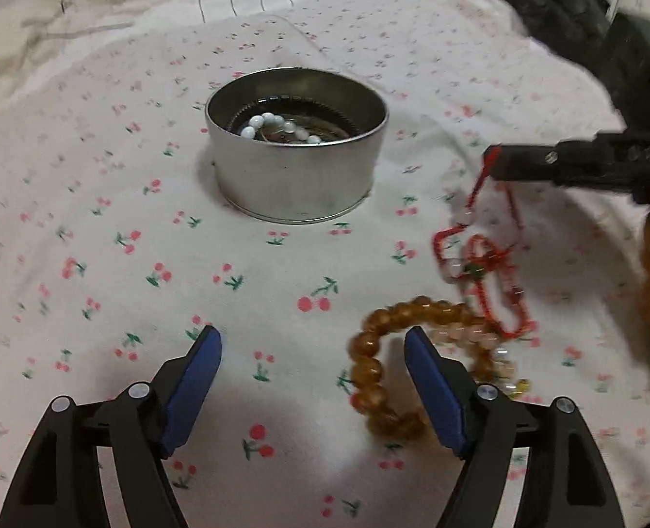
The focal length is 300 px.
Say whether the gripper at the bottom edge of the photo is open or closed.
Open, with fingers apart
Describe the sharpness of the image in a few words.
Slightly soft and grainy
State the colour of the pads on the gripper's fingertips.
The fingertip pads are dark blue.
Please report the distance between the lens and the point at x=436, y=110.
The distance between the lens and the point at x=436, y=110 is 0.208 m.
